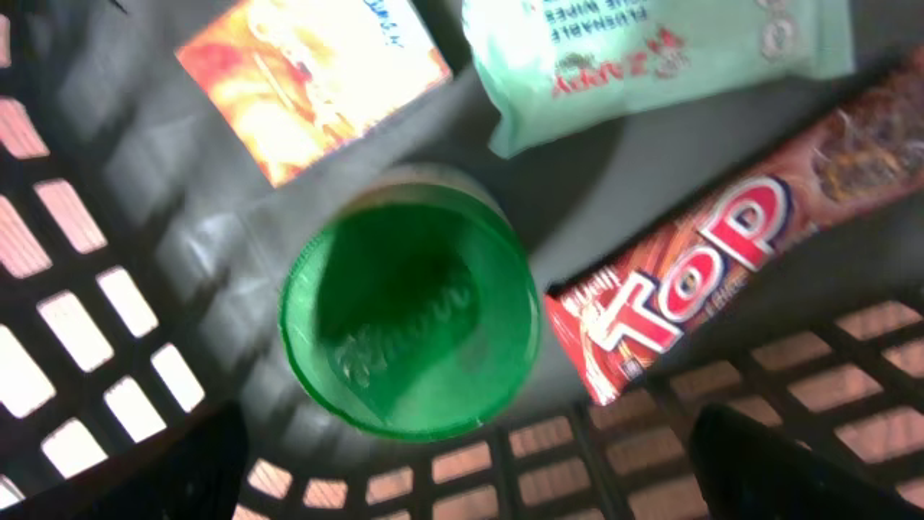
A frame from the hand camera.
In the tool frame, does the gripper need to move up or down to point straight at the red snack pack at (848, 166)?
up
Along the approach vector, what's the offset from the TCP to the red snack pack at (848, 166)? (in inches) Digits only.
4.0
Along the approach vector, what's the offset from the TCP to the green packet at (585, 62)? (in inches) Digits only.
3.9
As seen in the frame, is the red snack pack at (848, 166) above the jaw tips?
yes
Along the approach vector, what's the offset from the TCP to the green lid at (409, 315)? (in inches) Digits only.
1.1
